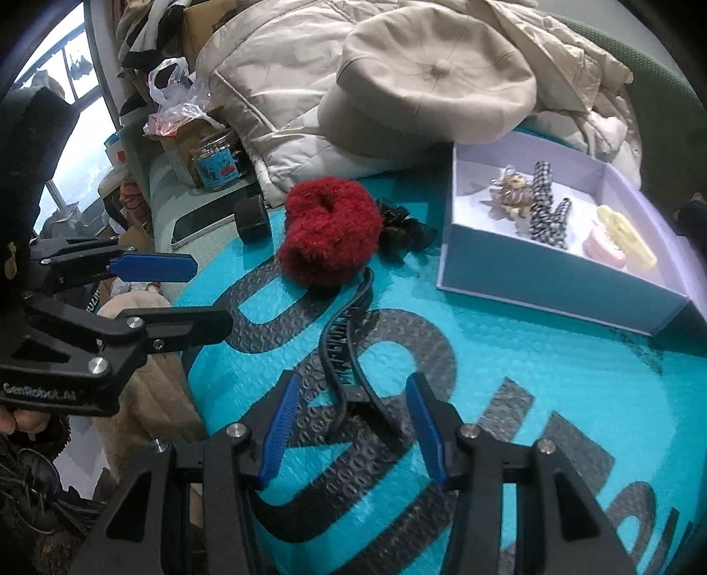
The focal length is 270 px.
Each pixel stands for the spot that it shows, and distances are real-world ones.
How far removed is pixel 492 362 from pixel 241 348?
0.166m

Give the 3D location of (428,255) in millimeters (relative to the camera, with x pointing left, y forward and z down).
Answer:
(-61, 206, -39)

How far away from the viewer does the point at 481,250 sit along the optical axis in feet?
0.479

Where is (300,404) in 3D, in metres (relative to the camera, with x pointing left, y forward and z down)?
(0.030, 0.149, 0.058)

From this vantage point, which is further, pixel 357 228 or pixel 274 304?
pixel 274 304

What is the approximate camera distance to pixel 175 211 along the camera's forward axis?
1.147 ft

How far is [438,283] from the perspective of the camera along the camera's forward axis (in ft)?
0.615

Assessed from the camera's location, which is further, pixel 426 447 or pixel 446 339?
pixel 446 339

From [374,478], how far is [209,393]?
12.2cm

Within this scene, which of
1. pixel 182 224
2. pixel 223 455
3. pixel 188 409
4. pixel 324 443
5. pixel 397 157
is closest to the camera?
pixel 223 455

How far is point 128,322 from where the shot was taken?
0.252ft

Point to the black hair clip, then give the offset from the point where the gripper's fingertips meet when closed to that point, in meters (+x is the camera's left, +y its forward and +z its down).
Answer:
(349, 354), offset (0.002, 0.022, -0.009)

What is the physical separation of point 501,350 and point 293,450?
0.457 feet

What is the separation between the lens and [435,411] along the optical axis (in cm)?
8.9

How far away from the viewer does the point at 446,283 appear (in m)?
0.181

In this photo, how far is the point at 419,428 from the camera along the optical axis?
95 mm

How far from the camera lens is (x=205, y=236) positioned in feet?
0.924

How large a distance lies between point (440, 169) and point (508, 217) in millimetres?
112
